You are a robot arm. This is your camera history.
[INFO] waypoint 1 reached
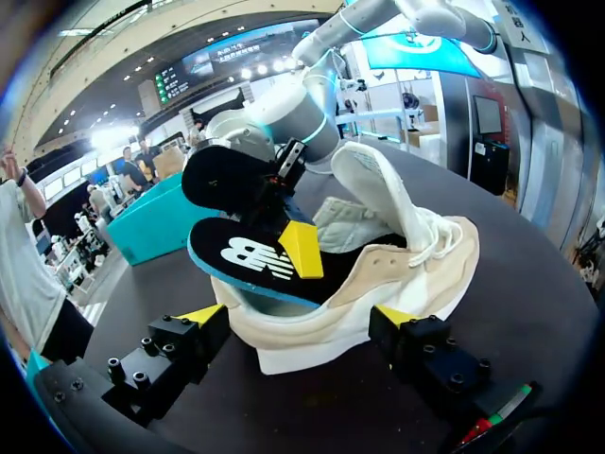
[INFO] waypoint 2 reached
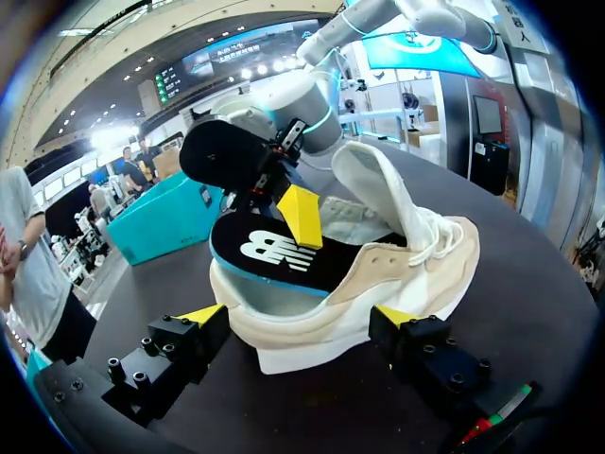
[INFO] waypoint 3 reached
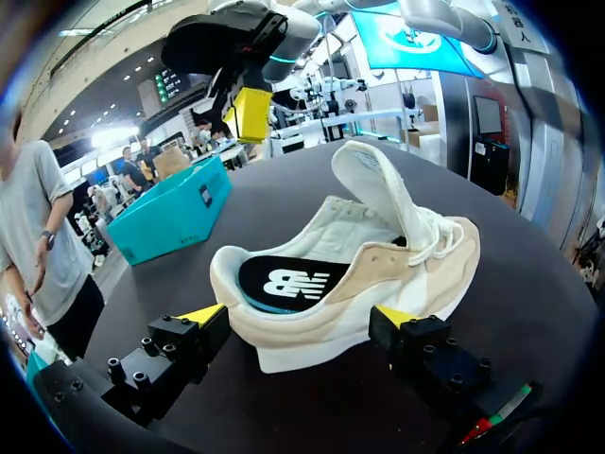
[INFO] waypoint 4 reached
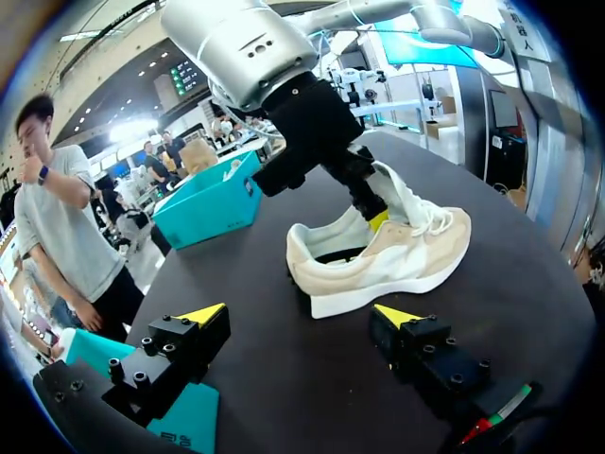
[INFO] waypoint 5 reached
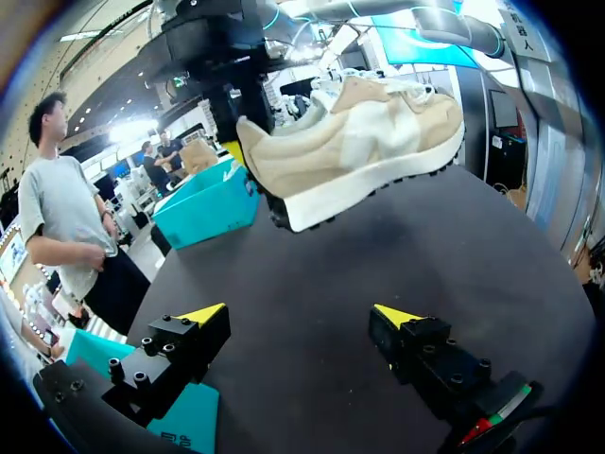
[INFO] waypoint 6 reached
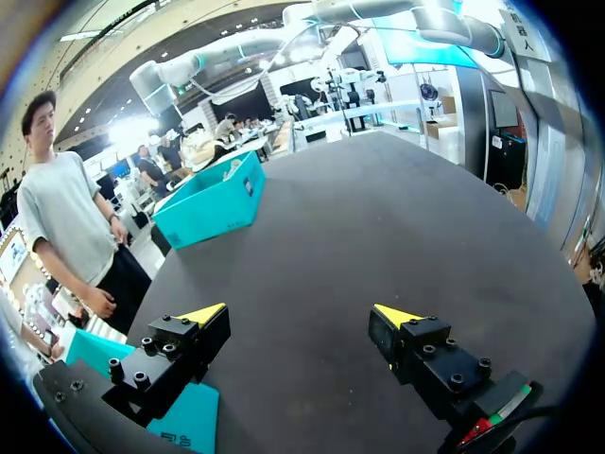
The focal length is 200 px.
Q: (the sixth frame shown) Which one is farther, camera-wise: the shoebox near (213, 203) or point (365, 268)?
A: The shoebox near (213, 203).
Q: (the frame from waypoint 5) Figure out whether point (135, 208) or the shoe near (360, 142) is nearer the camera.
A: The shoe near (360, 142).
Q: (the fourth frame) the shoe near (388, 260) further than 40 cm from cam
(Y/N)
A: N.
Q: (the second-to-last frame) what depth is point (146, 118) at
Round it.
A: 429 cm.
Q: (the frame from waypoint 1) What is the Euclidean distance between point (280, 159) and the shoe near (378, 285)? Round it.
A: 13 cm.
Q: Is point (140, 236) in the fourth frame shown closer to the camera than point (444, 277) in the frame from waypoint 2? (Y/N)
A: N.
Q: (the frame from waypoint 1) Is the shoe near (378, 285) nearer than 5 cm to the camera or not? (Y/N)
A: N.
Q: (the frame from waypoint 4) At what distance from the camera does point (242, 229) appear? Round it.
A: 52 cm.
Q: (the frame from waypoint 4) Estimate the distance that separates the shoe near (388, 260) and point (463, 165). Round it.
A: 213 cm.
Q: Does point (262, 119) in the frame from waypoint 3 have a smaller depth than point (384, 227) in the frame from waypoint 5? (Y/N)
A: Y.
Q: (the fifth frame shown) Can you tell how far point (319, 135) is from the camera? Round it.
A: 15 cm.
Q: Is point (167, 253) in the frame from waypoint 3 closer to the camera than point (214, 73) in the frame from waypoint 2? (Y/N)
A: Y.
